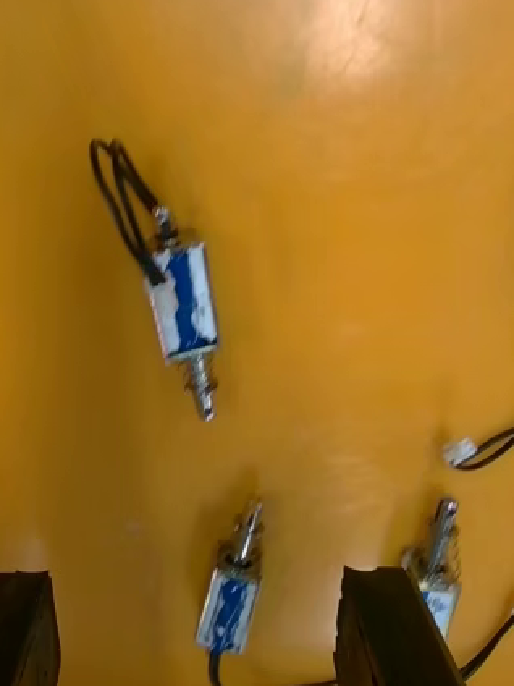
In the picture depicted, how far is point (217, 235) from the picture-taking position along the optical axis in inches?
6.40

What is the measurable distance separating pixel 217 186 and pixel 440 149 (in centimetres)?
5.6

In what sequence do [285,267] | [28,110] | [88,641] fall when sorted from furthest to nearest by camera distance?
[88,641] → [285,267] → [28,110]

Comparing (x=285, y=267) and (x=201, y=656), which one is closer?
(x=285, y=267)

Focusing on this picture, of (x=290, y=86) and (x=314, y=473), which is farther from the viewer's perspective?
(x=314, y=473)

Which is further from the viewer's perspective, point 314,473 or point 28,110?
point 314,473

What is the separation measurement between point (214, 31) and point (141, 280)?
6.4 centimetres

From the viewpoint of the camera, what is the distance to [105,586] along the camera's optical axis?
0.686ft

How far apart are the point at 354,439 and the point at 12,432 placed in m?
0.100

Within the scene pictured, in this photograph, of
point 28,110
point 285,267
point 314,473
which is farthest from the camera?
point 314,473

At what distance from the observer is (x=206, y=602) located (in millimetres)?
199

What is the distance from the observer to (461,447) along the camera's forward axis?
182 millimetres

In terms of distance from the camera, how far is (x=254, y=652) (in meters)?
0.225

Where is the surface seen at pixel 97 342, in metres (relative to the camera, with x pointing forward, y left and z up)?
(0.173, 0.044, 0.000)

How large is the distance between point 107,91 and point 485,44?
0.090 metres

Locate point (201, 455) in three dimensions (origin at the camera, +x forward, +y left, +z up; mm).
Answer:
(191, 17, -33)

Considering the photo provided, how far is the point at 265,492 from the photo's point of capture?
19.8cm

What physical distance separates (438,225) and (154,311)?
76 millimetres

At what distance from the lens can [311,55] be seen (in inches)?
5.75

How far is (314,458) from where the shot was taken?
0.635 feet

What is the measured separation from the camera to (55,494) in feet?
0.633

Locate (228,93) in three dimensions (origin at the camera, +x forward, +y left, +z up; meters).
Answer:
(0.148, 0.007, 0.060)

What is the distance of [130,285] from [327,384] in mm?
62
